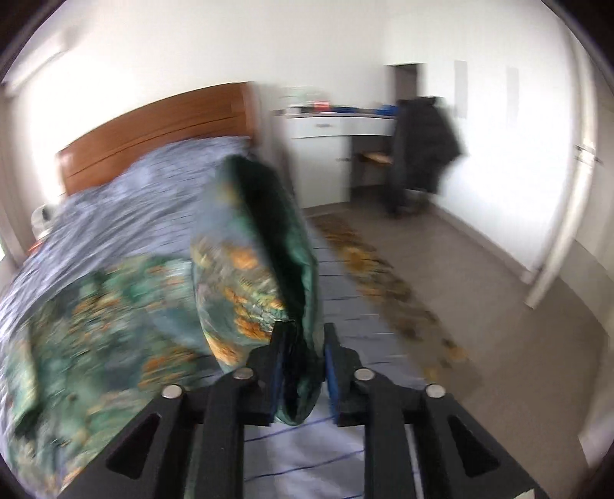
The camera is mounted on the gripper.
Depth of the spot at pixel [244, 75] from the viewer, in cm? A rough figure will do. 133 centimeters
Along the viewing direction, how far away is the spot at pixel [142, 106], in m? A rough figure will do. 1.14 meters
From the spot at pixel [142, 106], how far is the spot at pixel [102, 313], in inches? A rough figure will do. 66 inches
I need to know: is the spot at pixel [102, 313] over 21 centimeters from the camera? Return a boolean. true
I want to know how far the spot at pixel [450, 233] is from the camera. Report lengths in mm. 1488 millimeters
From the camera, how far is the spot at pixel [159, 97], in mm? 1187 millimeters
